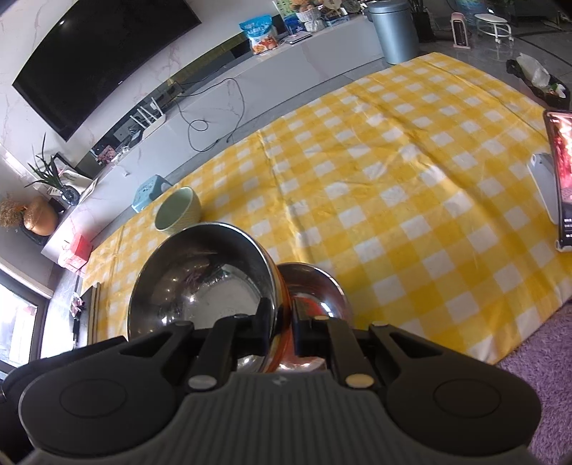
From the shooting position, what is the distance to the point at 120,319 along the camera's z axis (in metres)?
0.433

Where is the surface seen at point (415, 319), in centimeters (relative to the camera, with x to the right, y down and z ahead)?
(13.0, 7.6, 23.0)

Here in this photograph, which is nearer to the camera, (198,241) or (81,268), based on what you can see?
(198,241)

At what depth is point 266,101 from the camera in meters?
1.384

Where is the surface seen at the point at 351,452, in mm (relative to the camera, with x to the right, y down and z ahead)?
(12, 37, 35)

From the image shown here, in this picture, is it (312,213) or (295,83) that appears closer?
(312,213)

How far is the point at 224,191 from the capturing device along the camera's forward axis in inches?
18.86

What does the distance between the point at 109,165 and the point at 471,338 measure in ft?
6.542

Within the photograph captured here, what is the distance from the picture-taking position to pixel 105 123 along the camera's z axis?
4.522 feet

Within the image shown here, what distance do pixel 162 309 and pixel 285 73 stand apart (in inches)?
58.31

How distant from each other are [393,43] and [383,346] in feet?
5.257

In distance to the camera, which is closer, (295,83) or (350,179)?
(350,179)

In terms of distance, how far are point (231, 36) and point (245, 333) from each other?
1.725 m

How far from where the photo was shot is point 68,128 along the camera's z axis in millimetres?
1210

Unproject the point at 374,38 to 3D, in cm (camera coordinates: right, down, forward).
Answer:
(55.1, -120.1, 118.4)

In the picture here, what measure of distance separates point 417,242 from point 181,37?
165.2 centimetres

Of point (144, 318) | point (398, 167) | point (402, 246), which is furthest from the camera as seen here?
point (398, 167)

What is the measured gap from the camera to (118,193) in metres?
1.536

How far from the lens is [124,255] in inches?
21.38

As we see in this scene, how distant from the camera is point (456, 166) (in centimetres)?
29.1

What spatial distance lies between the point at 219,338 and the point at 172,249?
109 millimetres

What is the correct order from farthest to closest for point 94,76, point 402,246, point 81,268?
1. point 81,268
2. point 94,76
3. point 402,246

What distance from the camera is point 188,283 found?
0.589 feet
